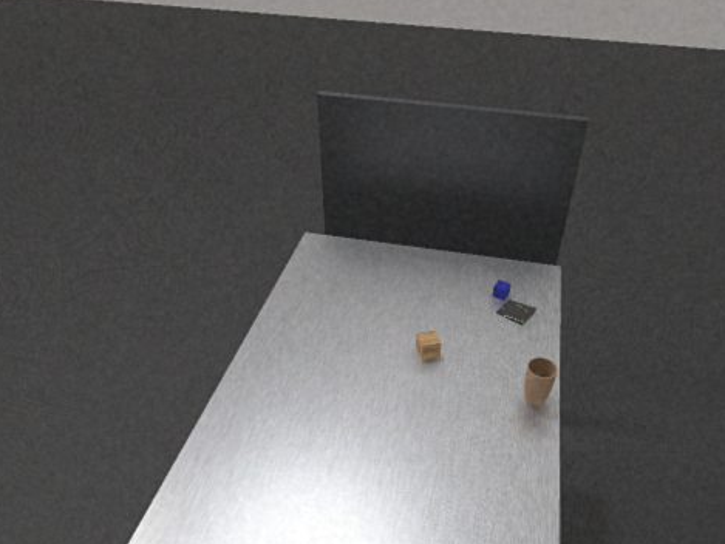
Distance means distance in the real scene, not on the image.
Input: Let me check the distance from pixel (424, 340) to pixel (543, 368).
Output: Approximately 8.4 inches
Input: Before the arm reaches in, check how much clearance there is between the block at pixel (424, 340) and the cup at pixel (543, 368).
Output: Approximately 6.3 inches
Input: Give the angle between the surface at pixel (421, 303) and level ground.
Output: Approximately 0 degrees
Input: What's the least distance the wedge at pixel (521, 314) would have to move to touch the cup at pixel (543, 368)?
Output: Approximately 6.5 inches
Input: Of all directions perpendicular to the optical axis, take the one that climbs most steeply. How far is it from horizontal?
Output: Approximately 53 degrees
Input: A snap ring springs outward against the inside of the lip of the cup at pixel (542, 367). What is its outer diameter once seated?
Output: Approximately 1.8 inches
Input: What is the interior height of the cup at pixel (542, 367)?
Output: Approximately 2.8 inches
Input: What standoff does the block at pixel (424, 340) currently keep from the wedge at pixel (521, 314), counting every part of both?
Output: Approximately 6.2 inches
